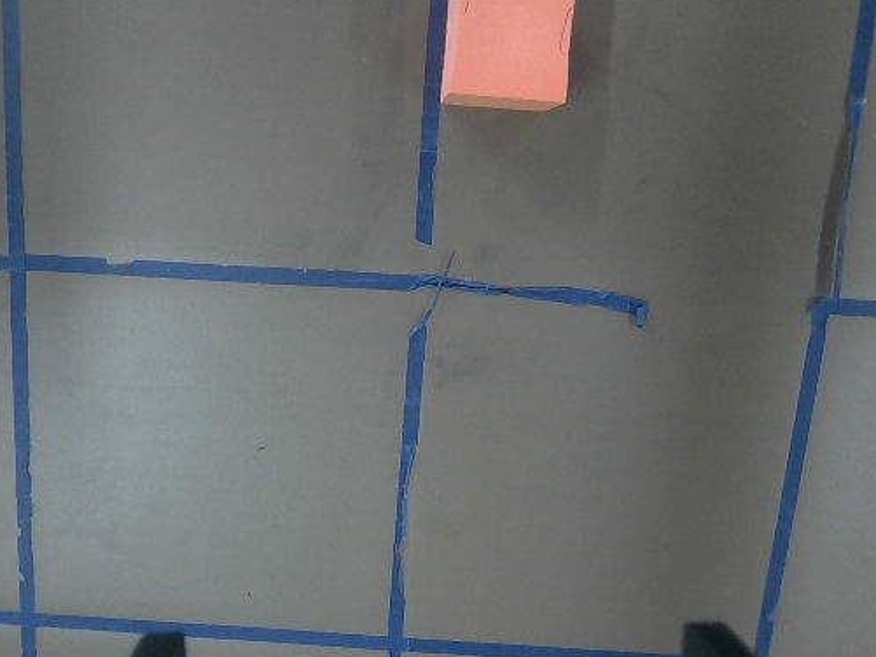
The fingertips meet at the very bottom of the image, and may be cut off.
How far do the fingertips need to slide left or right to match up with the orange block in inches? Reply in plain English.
That's 2.1 inches to the right.

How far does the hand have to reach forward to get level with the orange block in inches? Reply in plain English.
Roughly 10.2 inches.

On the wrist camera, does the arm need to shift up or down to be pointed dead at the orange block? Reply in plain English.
Camera frame says up.

